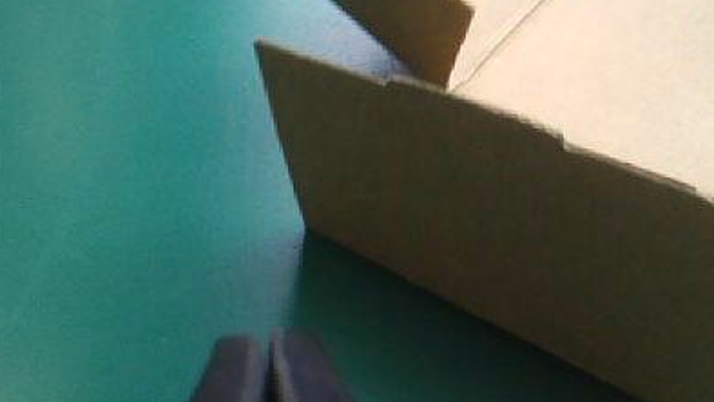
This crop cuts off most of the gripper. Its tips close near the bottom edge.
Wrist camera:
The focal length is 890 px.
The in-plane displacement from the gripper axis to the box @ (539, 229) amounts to 8.7 centimeters to the right and 4.5 centimeters down.
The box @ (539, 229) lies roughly 18.1 centimeters from the fingertips.
